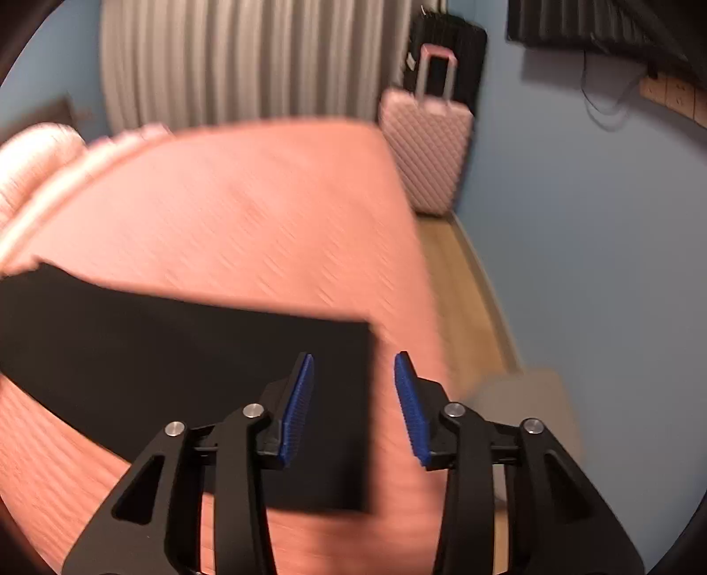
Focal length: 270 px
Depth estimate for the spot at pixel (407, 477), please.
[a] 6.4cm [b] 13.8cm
[b] 13.8cm

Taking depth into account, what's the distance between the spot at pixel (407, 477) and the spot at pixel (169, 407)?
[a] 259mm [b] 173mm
[b] 173mm

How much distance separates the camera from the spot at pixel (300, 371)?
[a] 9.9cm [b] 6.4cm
[a] 9.9cm

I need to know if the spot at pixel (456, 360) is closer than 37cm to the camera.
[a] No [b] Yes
[a] No

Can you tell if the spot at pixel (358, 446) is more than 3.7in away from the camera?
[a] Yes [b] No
[a] Yes

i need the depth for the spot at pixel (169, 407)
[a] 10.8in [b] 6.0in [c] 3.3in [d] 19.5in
[b] 6.0in

